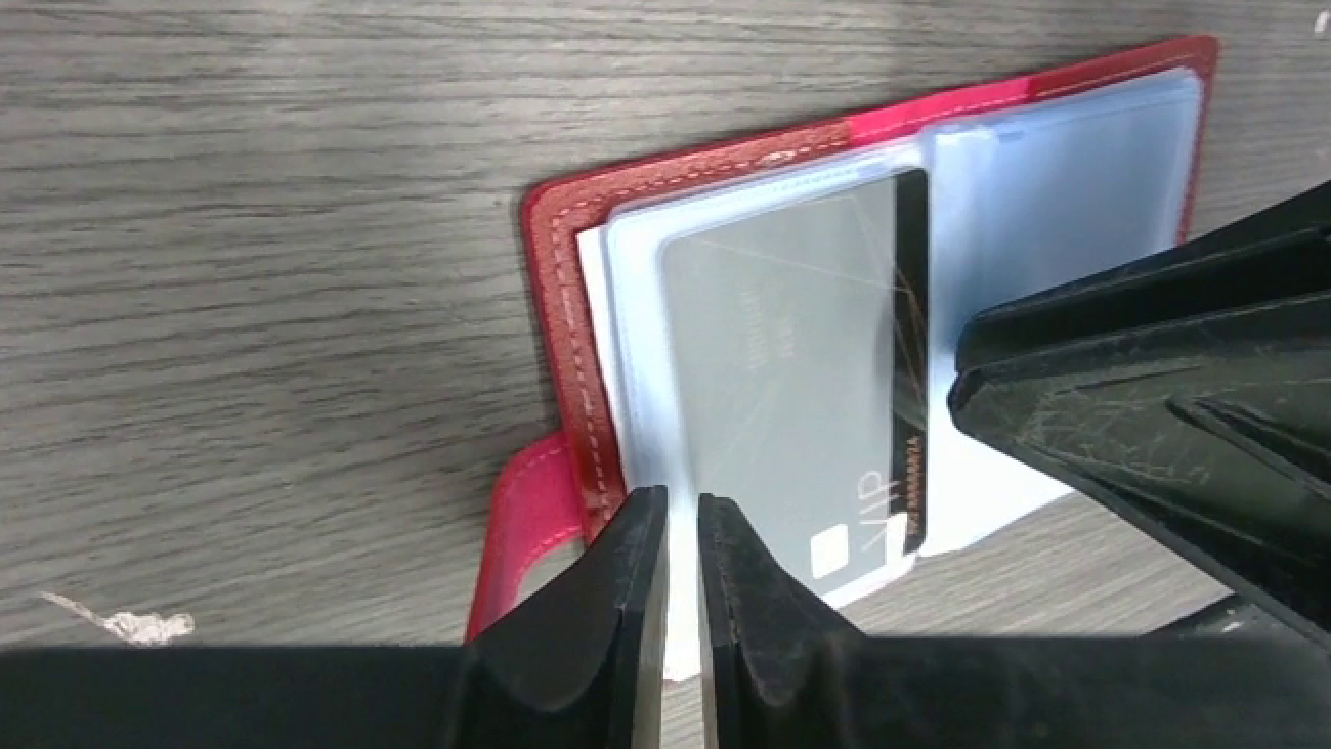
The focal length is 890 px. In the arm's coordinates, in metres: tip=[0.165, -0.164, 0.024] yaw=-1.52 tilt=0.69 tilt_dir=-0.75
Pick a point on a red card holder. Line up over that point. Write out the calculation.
Red card holder: at (557, 488)
Spot straight below the gripper: (634, 470)
Gap right in the image ≈ -0.017 m
Gap up in the image ≈ 0.003 m
Image right, in the arm's axes = (cos(yaw), sin(yaw)) = (cos(-1.52), sin(-1.52)) = (0.051, -0.999)
Image up, in the arm's axes = (-sin(yaw), cos(yaw)) = (0.999, 0.051)
Move = gap right × image right + gap up × image up = -0.017 × (0.051, -0.999) + 0.003 × (0.999, 0.051) = (0.002, 0.017) m
Target = tip + move = (0.165, -0.164) + (0.002, 0.017) = (0.167, -0.147) m
Length of the move = √(0.002² + 0.017²) = 0.017 m
Lined up already (within 0.02 m)? 0.017 < 0.02, so yes
